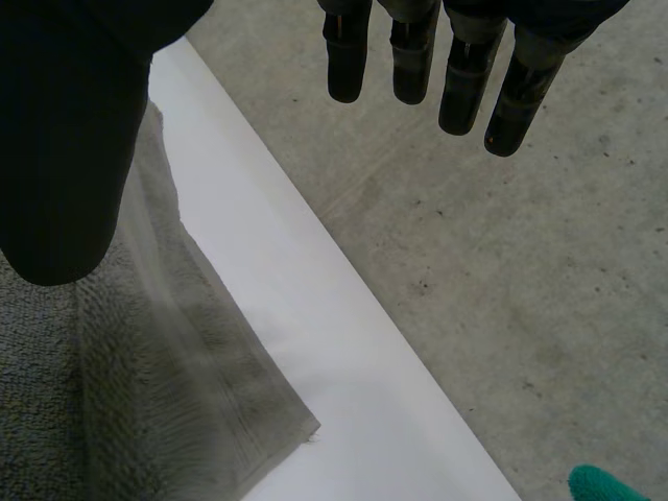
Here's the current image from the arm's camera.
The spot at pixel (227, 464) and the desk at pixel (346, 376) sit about 19.3 cm from each other.
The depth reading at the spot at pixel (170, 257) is 29.2 cm.
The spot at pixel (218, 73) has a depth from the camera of 86.1 cm.
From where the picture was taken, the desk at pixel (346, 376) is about 39.6 cm away.
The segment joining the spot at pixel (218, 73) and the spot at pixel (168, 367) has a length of 78.7 cm.
